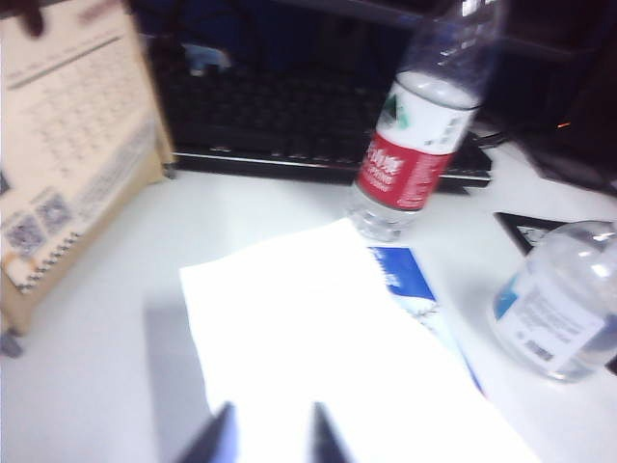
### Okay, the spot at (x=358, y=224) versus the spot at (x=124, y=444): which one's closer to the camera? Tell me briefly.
The spot at (x=124, y=444) is closest.

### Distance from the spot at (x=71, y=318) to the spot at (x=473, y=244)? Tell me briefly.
Roughly 34.4 centimeters in a straight line.

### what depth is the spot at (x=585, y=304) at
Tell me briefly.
Roughly 27.7 centimeters.

